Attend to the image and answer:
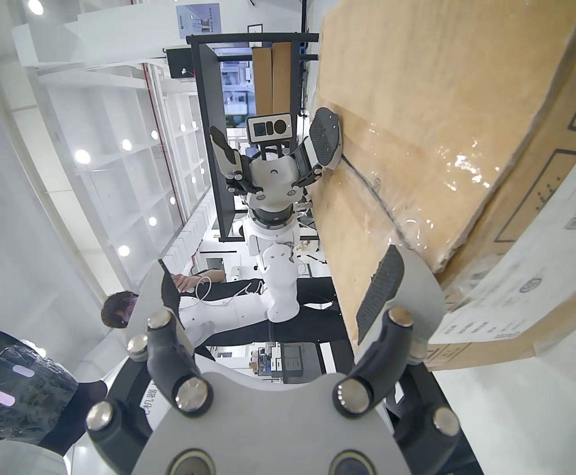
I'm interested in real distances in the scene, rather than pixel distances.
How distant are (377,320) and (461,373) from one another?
0.314m

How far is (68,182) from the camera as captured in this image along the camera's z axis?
3247 mm

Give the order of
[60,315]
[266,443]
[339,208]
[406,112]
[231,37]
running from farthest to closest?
1. [60,315]
2. [231,37]
3. [339,208]
4. [406,112]
5. [266,443]

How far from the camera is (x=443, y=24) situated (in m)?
0.083

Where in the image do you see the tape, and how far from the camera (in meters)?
(405, 179), 0.111 meters

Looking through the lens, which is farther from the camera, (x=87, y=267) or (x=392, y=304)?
(x=87, y=267)

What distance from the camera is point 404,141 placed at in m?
0.112

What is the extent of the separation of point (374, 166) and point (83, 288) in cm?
488.3

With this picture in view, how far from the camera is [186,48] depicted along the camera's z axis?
318.2cm

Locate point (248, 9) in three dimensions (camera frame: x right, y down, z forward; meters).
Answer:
(-0.592, -3.558, 3.114)

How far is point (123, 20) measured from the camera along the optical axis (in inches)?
119.70

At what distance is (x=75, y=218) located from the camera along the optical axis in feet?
11.185

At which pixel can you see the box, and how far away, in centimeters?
[426,91], 9.7 centimeters

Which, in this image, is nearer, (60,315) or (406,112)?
(406,112)

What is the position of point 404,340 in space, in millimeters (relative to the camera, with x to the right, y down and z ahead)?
(37, 32, 68)

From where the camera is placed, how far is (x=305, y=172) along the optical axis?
0.253 m

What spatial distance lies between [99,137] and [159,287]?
18.316ft

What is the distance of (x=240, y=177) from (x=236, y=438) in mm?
215

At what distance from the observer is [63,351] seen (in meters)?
2.936
